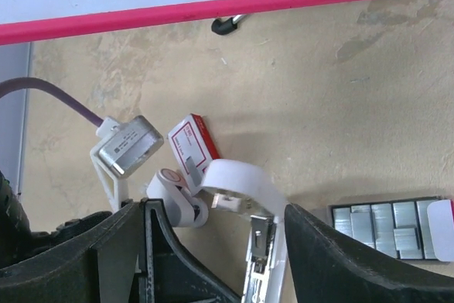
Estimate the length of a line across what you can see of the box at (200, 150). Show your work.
True size ≈ 3.9 cm
Edge pixels: (177, 161), (214, 144)
Size in the image = √((214 − 177)² + (161 − 144)²) = 41 px
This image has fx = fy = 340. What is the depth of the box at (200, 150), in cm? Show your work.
Depth = focal length × true size ÷ size in the image = 340 × 3.9 ÷ 41 = 32.3 cm
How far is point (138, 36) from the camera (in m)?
0.390
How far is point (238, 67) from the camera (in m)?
0.299
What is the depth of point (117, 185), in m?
0.226
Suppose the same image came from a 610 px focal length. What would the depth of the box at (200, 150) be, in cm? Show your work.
Depth = focal length × true size ÷ size in the image = 610 × 3.9 ÷ 41 = 58.0 cm
